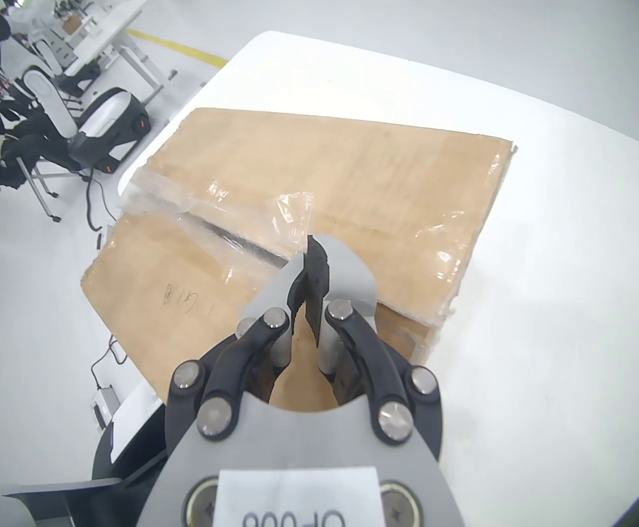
How far is point (x=46, y=227) from where the picture was taken?
[a] 0.48 m
[b] 0.23 m
[c] 0.98 m
[d] 2.01 m
Answer: [d] 2.01 m
What's the camera depth reading for point (x=232, y=313)?
[a] 0.71 m
[b] 0.34 m
[c] 0.16 m
[d] 0.07 m
Answer: [c] 0.16 m
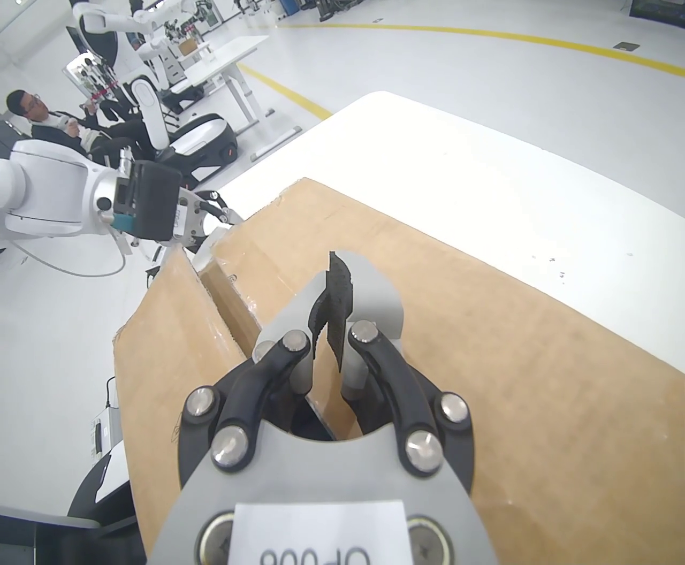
How far is point (x=380, y=380) from where the picture was taken?
[a] 0.04 m
[b] 0.07 m
[c] 0.13 m
[d] 0.23 m
Answer: [b] 0.07 m
What's the camera depth reading for point (x=57, y=443)?
[a] 1.18 m
[b] 0.66 m
Answer: [a] 1.18 m
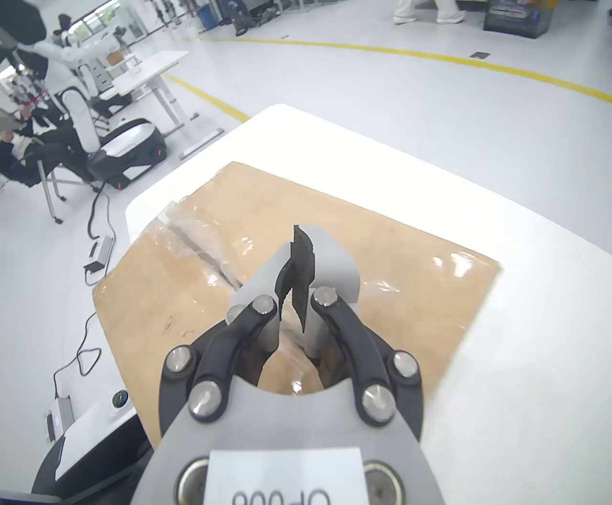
How far is point (x=527, y=214) from where the picture was taken?
[a] 0.43 m
[b] 0.61 m
[c] 0.30 m
[d] 0.21 m
Answer: [c] 0.30 m
What's the camera depth reading for point (x=463, y=411)?
[a] 0.32 m
[b] 0.11 m
[c] 0.15 m
[d] 0.22 m
Answer: [d] 0.22 m
